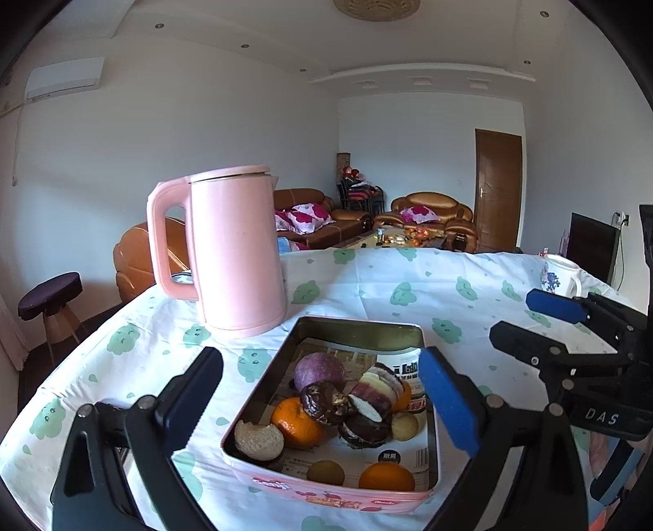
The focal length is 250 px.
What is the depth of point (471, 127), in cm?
306.4
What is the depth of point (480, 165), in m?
3.246
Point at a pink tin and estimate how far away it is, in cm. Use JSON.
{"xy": [359, 324], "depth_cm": 29.0}
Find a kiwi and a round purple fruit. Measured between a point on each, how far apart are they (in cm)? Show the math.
Kiwi: at (325, 473), depth ≈ 13.9 cm
Round purple fruit: at (319, 367), depth ≈ 21.2 cm
Difference across the image ≈ 6.1 cm
Depth difference = 21.2 − 13.9 = 7.3 cm
Total distance = √(difference across the image² + depth difference²) = √(6.1² + 7.3²) = 9.5 cm
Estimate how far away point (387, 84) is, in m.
3.199
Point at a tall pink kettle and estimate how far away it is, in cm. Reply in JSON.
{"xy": [237, 253], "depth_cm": 30.4}
